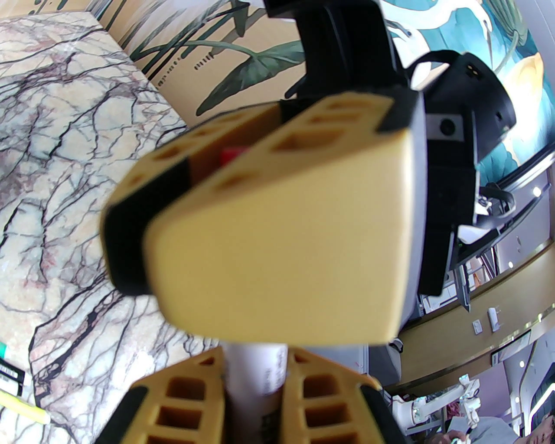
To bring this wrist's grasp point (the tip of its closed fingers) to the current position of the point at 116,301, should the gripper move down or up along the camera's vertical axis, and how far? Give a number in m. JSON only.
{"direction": "down", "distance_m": 0.058}

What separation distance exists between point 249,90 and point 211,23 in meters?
0.18

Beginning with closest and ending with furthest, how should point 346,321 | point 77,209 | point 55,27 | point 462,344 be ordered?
point 346,321, point 77,209, point 55,27, point 462,344

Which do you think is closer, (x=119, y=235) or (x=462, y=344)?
(x=119, y=235)

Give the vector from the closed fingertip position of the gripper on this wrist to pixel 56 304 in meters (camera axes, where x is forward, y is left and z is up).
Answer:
(0.145, 0.201, -0.050)

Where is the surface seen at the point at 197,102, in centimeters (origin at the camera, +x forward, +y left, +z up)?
(63.4, 12.9, 25.7)

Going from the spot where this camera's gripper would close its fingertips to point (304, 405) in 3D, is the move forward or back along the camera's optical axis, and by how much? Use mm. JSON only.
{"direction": "back", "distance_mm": 36}

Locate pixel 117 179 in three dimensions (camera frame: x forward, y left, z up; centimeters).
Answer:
(38.7, 19.7, 4.9)

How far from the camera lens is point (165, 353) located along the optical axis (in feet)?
1.03

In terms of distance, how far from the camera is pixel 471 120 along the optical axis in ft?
0.23

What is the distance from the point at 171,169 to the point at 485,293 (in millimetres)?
3716

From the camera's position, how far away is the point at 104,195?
13.98 inches

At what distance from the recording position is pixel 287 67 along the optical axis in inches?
21.97

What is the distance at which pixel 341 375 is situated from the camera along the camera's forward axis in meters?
0.07

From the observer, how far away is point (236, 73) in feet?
1.92

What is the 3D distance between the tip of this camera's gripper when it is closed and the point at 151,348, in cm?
27.0

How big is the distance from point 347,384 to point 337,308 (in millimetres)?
40

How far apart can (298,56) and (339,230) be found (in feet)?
2.00

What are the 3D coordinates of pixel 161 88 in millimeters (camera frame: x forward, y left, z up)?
(627, 222, 301)

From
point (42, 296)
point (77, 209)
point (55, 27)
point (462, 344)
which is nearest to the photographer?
point (42, 296)

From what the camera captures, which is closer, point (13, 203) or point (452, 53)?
point (452, 53)

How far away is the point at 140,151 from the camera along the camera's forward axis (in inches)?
17.74

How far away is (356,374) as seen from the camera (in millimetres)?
65

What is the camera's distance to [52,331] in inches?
8.59

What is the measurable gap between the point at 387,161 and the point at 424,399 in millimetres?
1083

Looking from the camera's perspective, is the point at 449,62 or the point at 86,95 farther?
the point at 86,95

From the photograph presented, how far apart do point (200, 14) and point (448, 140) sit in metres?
0.64
